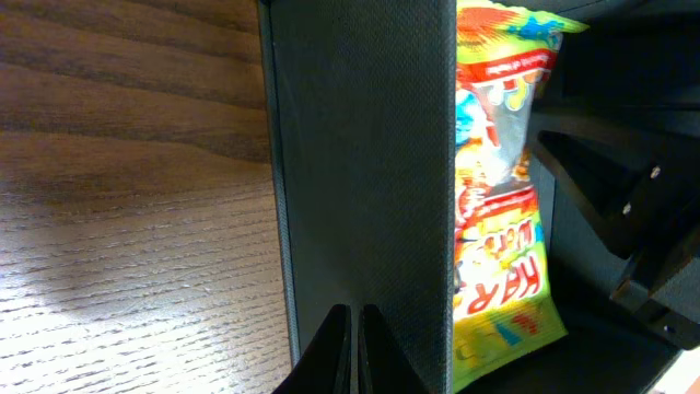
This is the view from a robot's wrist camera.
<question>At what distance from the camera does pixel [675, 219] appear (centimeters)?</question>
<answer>13.0 cm from the camera.</answer>
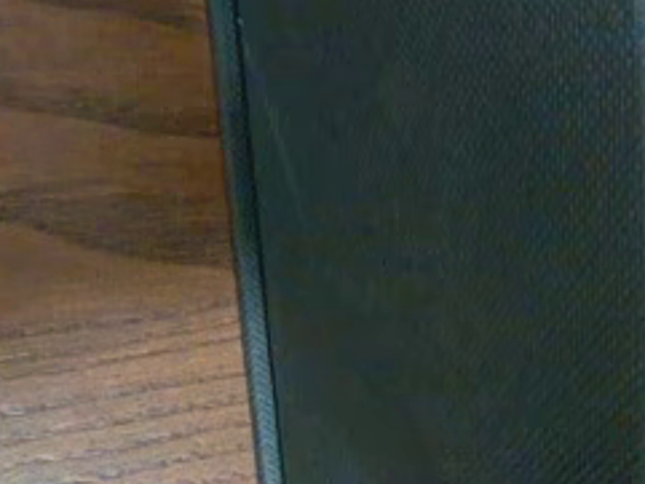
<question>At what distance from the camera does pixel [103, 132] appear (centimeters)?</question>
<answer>12.7 cm from the camera.</answer>
